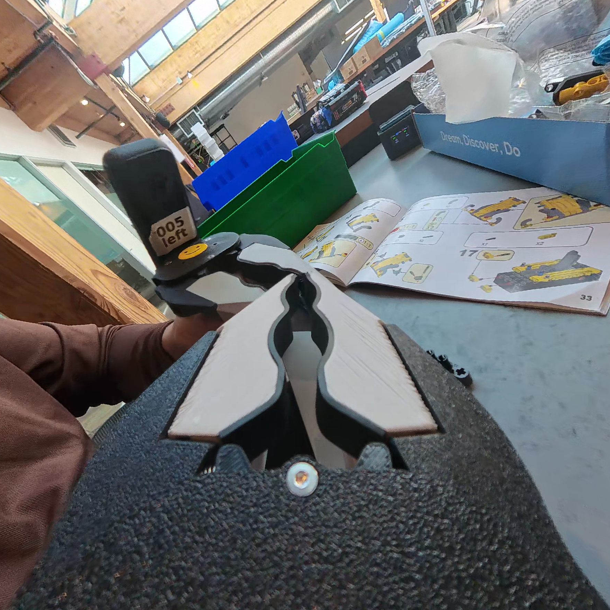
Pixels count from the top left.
### For this image, determine the depth of the blue bin at <246, 161>. Tell me briefly.
Looks like 0.684 m.

### For this image, determine the depth of the point at <311, 394>. Tell me briefly.
Looks like 0.209 m.

### For this image, determine the depth of the green bin at <289, 193>. Tell me briefly.
Looks like 0.426 m.

### For this image, determine the depth of the point at <312, 409>. Tell me briefly.
Looks like 0.198 m.

### For this image, determine the depth of the point at <219, 174>. Tell me briefly.
Looks like 0.687 m.

### For this image, determine the depth of the point at <517, 11>. Tell me briefly.
Looks like 0.186 m.

### Judge whether the point at <73, 149> lies more than 3.1 m away from the camera.
yes

